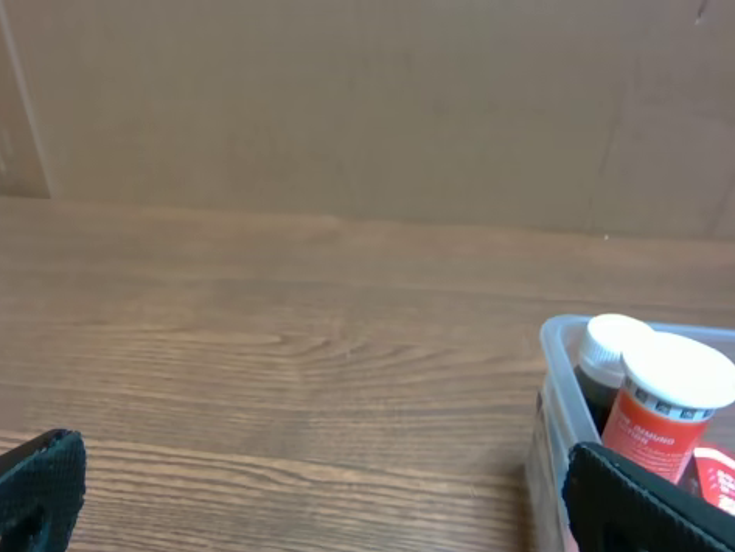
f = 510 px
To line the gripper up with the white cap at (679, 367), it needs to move 12 centimetres right.
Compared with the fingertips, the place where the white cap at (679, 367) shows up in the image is higher.
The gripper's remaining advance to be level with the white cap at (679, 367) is 6 centimetres.
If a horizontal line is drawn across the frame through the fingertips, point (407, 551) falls below it.
